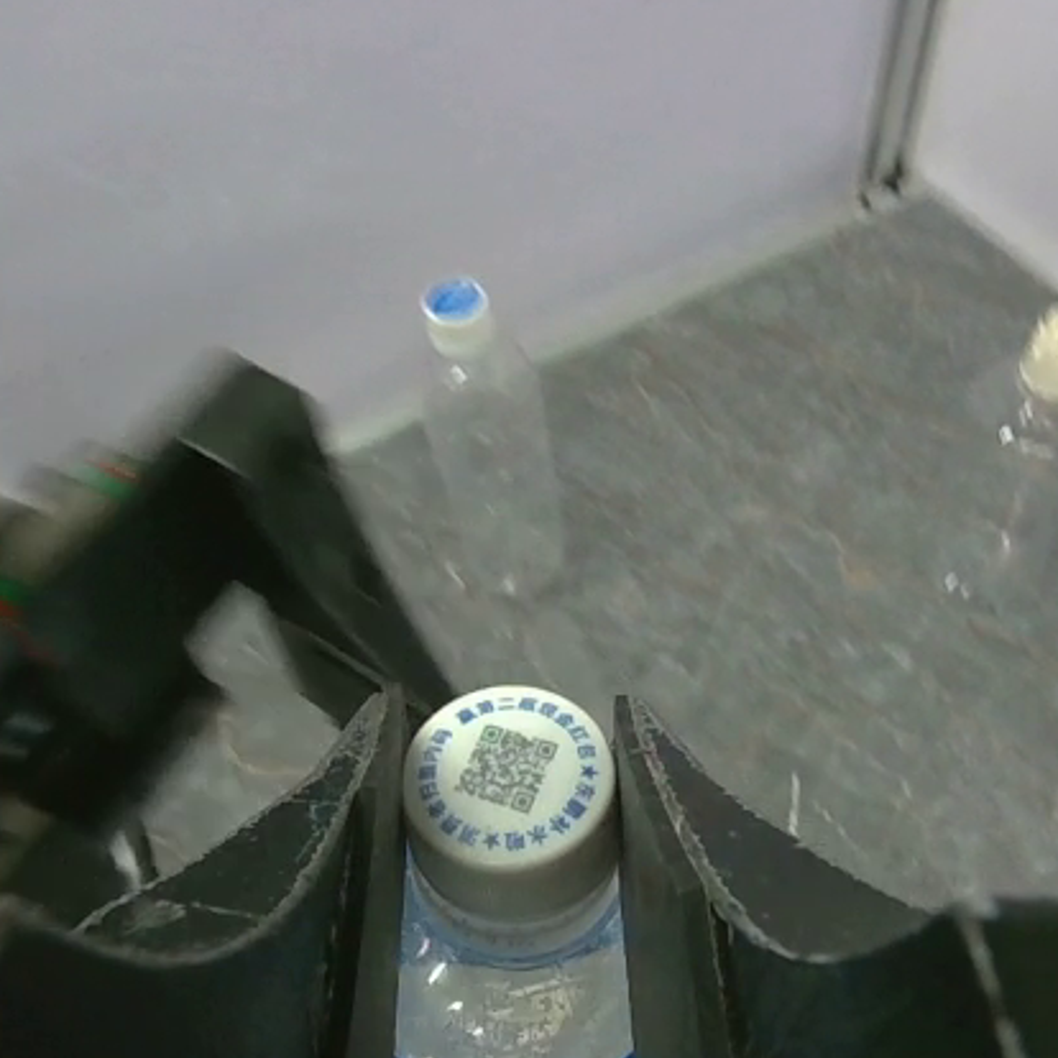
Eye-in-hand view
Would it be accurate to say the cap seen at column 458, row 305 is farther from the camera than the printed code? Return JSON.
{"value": "yes"}
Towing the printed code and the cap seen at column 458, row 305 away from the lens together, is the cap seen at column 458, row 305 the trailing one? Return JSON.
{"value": "no"}
